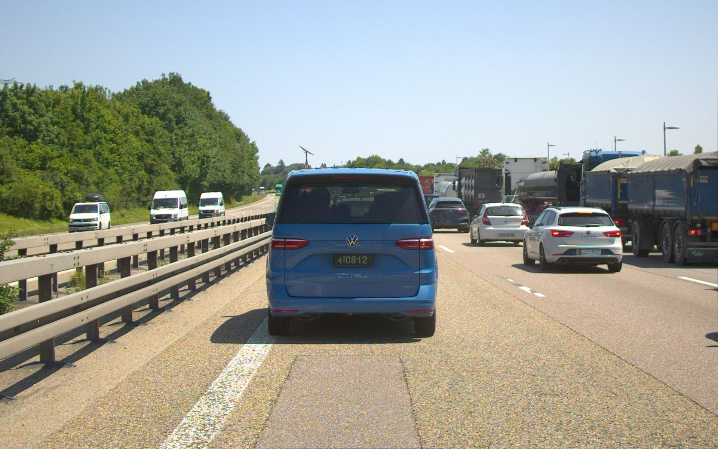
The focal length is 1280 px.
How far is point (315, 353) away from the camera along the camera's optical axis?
502 inches

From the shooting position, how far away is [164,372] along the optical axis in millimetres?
11428

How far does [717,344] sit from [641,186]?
23192 millimetres

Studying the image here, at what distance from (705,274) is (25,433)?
2097 centimetres

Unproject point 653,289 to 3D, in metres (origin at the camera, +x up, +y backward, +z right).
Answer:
(-1.20, -22.35, 5.17)

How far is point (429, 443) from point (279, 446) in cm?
95

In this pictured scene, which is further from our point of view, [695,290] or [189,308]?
[695,290]

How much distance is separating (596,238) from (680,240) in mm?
5863

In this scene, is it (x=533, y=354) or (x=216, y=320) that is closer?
(x=533, y=354)

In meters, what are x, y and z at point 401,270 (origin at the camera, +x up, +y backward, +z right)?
(-0.53, -13.41, 0.47)

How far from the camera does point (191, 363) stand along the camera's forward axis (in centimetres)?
1195

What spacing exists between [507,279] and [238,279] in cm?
523

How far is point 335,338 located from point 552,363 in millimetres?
2923

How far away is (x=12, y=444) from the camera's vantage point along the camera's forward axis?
8069mm

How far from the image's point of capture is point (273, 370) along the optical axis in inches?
451

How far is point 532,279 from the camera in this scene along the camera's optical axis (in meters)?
25.0

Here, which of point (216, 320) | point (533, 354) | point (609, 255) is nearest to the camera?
point (533, 354)

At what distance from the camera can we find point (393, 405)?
31.4 ft

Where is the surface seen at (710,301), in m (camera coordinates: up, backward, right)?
(-1.24, -19.56, 5.40)

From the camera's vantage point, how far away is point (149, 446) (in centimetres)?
793

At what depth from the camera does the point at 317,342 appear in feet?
45.3

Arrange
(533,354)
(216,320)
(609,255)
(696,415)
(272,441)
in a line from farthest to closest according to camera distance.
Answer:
(609,255), (216,320), (533,354), (696,415), (272,441)
